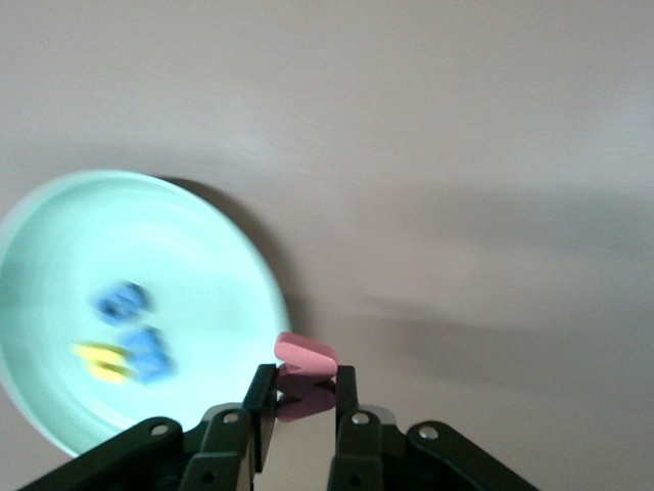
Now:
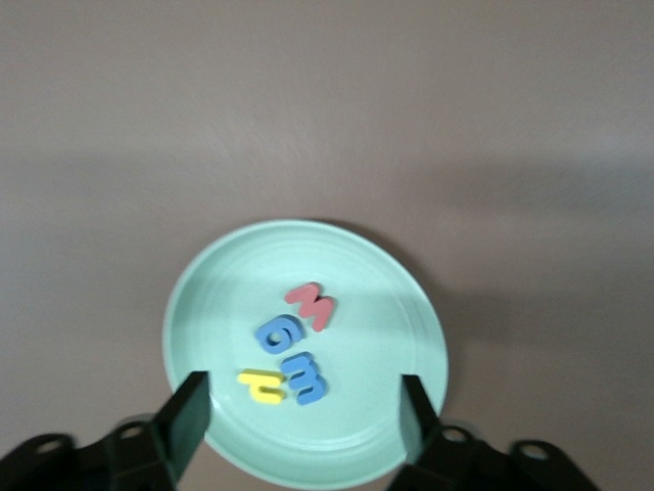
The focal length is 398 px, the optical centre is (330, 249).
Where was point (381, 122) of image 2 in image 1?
[238, 73]
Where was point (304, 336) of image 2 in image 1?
[148, 308]
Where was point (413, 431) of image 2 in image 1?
on the gripper
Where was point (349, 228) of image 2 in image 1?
[201, 191]
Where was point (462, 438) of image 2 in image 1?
on the gripper
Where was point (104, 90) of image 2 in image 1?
out of view
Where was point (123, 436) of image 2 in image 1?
on the gripper
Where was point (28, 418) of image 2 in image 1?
out of view
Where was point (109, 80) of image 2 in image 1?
out of view
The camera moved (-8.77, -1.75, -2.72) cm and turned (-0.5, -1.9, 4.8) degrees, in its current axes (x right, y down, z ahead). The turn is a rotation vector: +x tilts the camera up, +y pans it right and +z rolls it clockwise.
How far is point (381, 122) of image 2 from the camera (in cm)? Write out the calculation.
Same point in image 1: (238, 73)
Lens distortion: small
Corrected for the turn = (238, 73) rotated by (0.5, 1.9, -4.8) degrees = (237, 78)
Disparity in x = 237 - 381 = -144 px
Pixels from centre = 237 - 330 = -93 px
Depth = (focal length × move right - pixels from centre × move ahead) / disparity = (398 × (-8.77) - (-93) × (-2.72)) / (-144) = (-3490.46 - 252.96) / (-144) = -3743.42 / (-144) = 26.0 cm
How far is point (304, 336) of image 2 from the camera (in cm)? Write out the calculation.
Same point in image 1: (148, 308)
Lens distortion: small
Corrected for the turn = (148, 308) rotated by (0.5, 1.9, -4.8) degrees = (169, 318)
Disparity in x = 169 - 304 = -135 px
Pixels from centre = 169 - 330 = -161 px
Depth = (focal length × move right - pixels from centre × move ahead) / disparity = (398 × (-8.77) - (-161) × (-2.72)) / (-135) = (-3490.46 - 437.92) / (-135) = -3928.38 / (-135) = 29.1 cm
